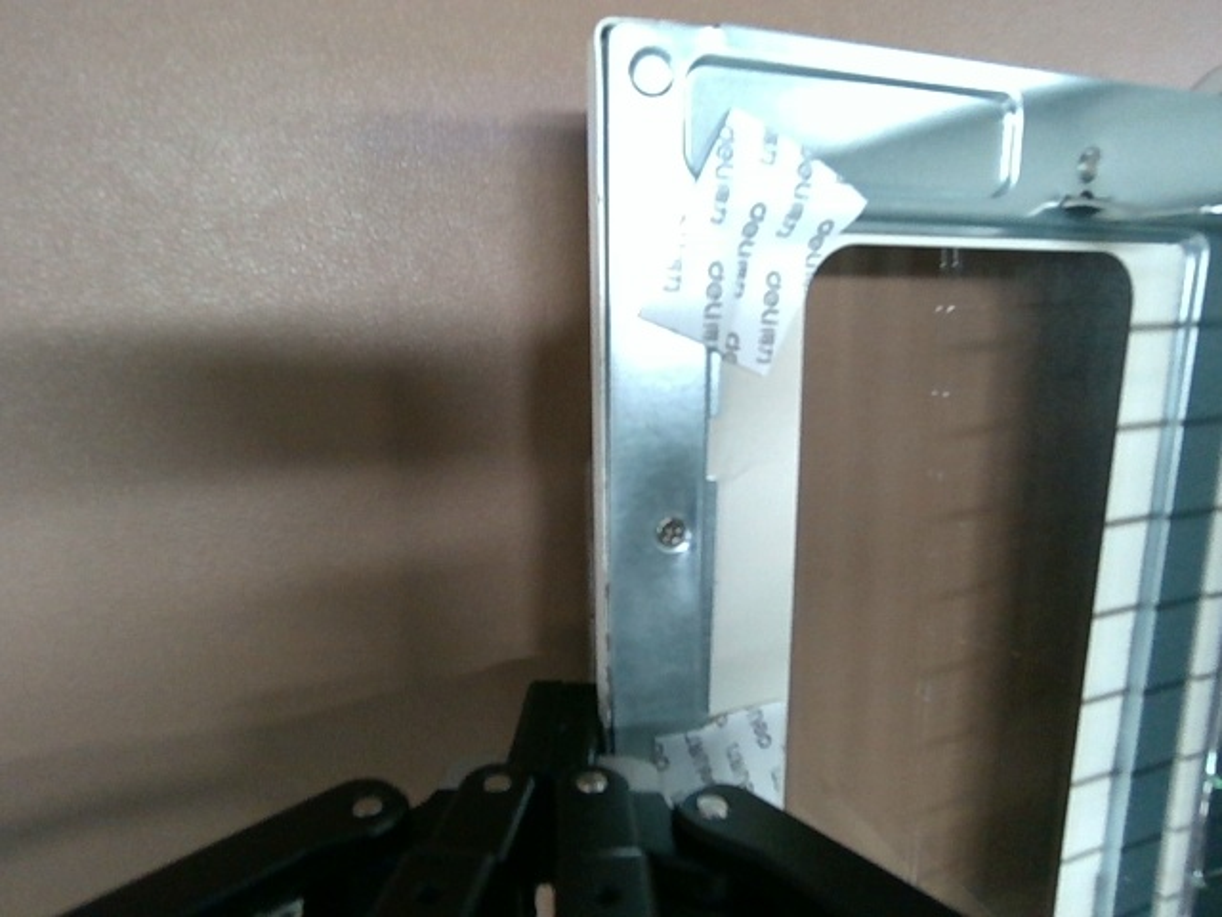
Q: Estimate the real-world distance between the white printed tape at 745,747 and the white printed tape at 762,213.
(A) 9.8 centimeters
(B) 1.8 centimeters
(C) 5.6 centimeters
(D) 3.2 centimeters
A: A
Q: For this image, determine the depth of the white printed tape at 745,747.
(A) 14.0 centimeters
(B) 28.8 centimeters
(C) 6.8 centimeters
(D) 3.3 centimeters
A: A
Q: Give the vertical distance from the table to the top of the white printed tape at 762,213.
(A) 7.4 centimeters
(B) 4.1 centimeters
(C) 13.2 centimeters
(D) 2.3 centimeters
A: B
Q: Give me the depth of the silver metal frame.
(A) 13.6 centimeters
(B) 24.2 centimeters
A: A
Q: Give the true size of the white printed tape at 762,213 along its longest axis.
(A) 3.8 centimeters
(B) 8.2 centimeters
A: A
